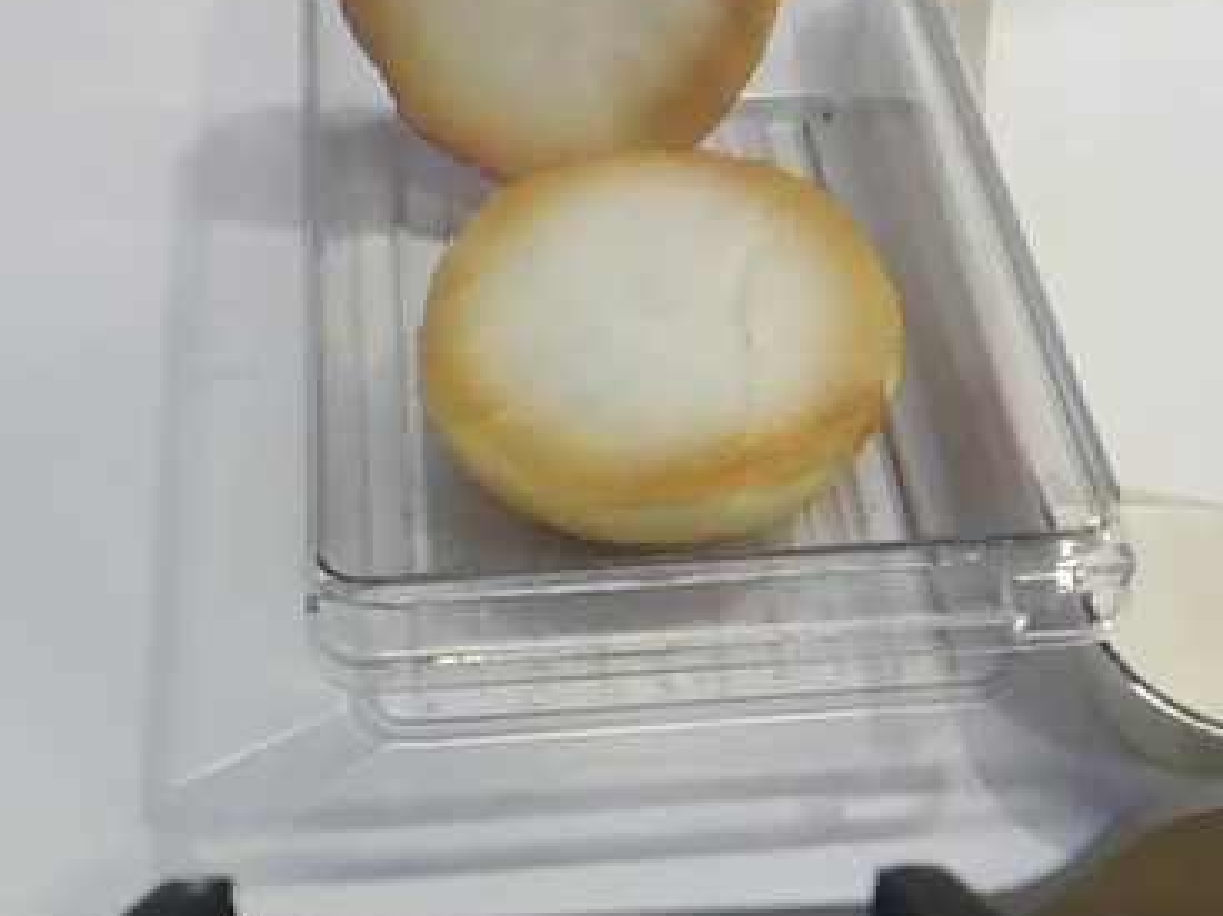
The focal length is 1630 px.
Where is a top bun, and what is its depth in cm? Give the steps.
Position in the image: (528, 61)
Opposite edges: (378, 64), (754, 64)
Span in the image = 754 - 378 = 376 px
Actual span: about 8.3 cm
Depth = focal length * actual span / span in the image = 1630 * 8.3 / 376 = 36.0 cm
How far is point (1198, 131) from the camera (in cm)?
39.8
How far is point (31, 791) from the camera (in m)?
0.30
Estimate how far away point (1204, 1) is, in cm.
42.5
